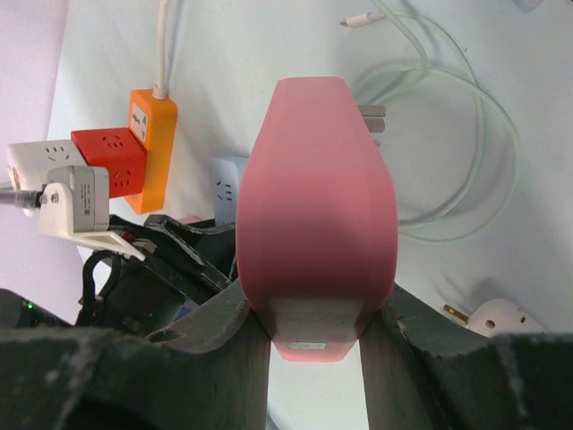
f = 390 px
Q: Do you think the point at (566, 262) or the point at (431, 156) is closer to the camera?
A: The point at (566, 262)
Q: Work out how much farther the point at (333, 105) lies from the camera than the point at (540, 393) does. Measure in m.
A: 0.085 meters
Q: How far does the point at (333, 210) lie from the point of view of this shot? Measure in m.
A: 0.080 meters
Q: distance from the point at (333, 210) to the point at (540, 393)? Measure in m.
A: 0.053 meters
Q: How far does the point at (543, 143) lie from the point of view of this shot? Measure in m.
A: 0.189 meters
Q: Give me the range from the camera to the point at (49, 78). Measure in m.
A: 0.697 meters
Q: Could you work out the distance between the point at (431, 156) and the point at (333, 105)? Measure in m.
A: 0.143 meters
